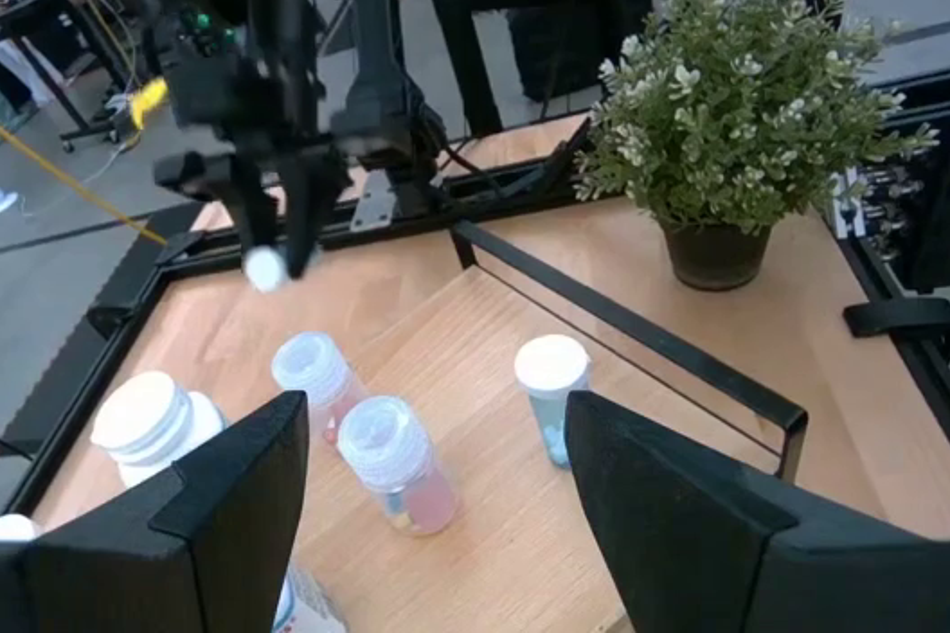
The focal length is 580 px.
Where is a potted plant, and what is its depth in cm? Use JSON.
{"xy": [738, 114], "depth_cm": 33.4}
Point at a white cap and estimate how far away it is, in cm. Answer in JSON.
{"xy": [551, 364], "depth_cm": 21.5}
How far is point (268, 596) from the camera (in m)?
0.081
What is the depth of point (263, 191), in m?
0.409
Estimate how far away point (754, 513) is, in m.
0.061
